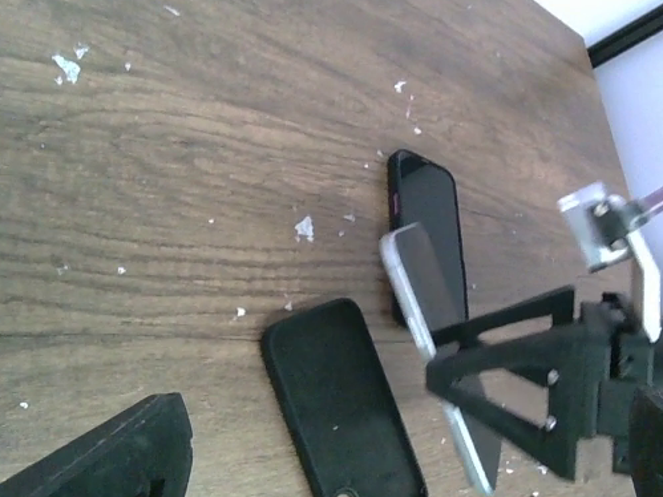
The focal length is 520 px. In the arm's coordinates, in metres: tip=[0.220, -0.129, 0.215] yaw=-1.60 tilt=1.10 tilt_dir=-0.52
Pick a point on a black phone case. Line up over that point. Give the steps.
Black phone case: at (322, 360)
Where the gripper would land: (96, 464)
Offset right in the picture ≈ 0.115 m
Offset up in the picture ≈ 0.063 m
Picture right, in the arm's axes = (cos(yaw), sin(yaw)) = (cos(-1.60), sin(-1.60)) = (-0.029, -1.000)
Picture up, in the arm's axes = (-sin(yaw), cos(yaw)) = (1.000, -0.029)
Move = offset right * picture right + offset up * picture up = 0.115 * (-0.029, -1.000) + 0.063 * (1.000, -0.029) = (0.060, -0.117) m
Goal = tip + move = (0.220, -0.129) + (0.060, -0.117) = (0.280, -0.246) m
Distance to move = sqrt(0.060^2 + (-0.117)^2) = 0.131 m
Lined up before the move (within 0.02 m)? 0.131 >= 0.02, so no
